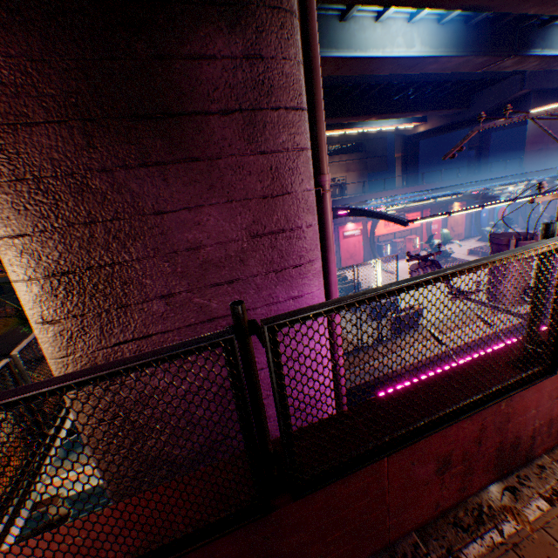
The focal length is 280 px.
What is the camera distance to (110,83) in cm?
224

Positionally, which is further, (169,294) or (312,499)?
(169,294)

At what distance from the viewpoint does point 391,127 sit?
32.9m

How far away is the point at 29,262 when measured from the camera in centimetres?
238

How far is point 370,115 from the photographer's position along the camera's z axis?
24953 mm

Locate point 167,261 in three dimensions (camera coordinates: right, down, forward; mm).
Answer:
(-1084, -174, 2721)

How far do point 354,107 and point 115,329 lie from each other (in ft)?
90.9

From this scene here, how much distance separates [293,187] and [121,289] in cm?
199

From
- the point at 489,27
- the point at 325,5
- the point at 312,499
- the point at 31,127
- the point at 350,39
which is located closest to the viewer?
the point at 312,499

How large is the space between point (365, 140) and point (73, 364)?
180 feet

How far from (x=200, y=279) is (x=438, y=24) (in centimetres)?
1774

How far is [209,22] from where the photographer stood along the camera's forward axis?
2361 millimetres

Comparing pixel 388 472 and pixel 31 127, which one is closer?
pixel 388 472

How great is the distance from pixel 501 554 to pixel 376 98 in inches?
1172

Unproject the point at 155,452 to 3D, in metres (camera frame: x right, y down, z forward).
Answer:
(-1.41, 1.99, 3.19)

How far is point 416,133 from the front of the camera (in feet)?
115

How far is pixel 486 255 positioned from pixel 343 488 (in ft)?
105

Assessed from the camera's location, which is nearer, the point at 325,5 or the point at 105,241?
the point at 105,241

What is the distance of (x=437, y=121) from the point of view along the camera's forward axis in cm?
3189

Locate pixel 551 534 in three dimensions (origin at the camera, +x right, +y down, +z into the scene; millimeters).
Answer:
(2144, 2014, 2195)

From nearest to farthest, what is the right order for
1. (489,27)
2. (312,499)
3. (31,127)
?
1. (312,499)
2. (31,127)
3. (489,27)

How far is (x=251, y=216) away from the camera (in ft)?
9.46

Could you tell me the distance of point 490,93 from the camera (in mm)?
26266
